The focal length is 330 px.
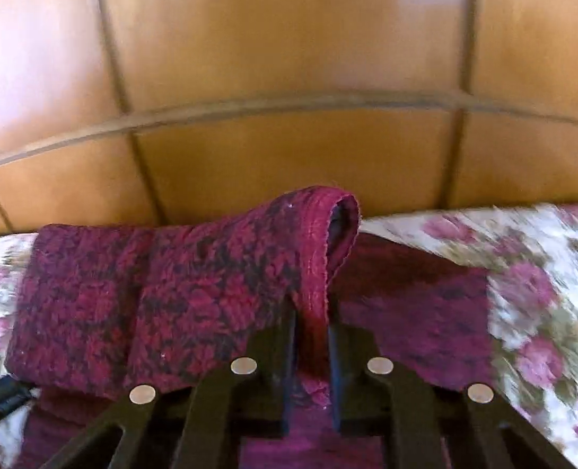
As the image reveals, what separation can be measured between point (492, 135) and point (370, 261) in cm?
21.1

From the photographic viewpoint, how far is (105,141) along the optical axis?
32.2cm

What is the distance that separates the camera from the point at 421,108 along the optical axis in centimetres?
29.2

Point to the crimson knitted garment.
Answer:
[180, 298]

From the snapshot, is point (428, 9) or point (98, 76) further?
point (98, 76)

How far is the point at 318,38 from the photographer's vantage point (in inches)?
9.92

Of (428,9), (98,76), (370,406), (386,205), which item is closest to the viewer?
(370,406)

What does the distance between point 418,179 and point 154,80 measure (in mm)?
303

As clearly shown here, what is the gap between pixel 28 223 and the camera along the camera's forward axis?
410 millimetres

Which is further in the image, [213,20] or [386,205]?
[386,205]

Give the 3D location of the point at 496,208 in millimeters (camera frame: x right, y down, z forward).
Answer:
(274, -33, 373)

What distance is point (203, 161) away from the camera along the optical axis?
340 mm

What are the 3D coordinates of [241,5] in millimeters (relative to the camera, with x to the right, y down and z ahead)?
(-44, -197, 232)

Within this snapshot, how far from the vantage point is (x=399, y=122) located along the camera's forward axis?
11.95 inches

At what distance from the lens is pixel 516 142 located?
308mm

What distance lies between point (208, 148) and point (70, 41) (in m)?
0.202

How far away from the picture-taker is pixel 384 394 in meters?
0.070

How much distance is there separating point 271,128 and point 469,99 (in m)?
0.207
